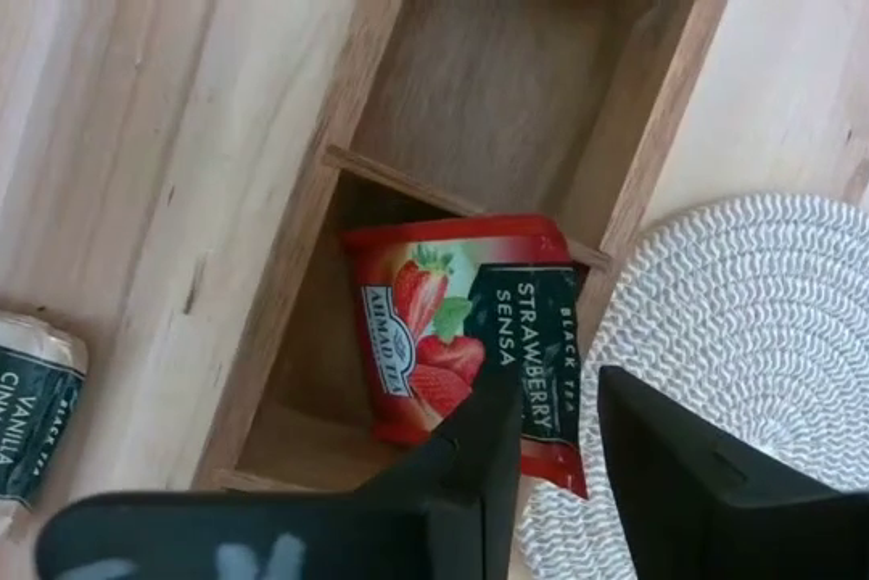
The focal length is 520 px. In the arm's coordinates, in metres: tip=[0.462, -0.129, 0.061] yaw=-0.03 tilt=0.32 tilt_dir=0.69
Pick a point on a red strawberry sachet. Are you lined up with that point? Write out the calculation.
Red strawberry sachet: pixel (467, 282)
Spot straight below the gripper: (561, 383)
Offset right in the picture ≈ -0.018 m
Offset up in the picture ≈ 0.019 m
Picture right, in the arm's axes = (cos(yaw), sin(yaw)) = (cos(-0.03), sin(-0.03)) = (1.000, -0.030)
Picture up, in the arm's axes = (-sin(yaw), cos(yaw)) = (0.030, 1.000)
Move = offset right × picture right + offset up × picture up = -0.018 × (1.000, -0.030) + 0.019 × (0.030, 1.000) = (-0.017, 0.020) m
Goal = tip + move = (0.462, -0.129) + (-0.017, 0.020) = (0.445, -0.109) m
Length of the move = √((-0.017)² + 0.020²) = 0.026 m
Lined up (within 0.02 m)? 0.026 ≥ 0.02, so no
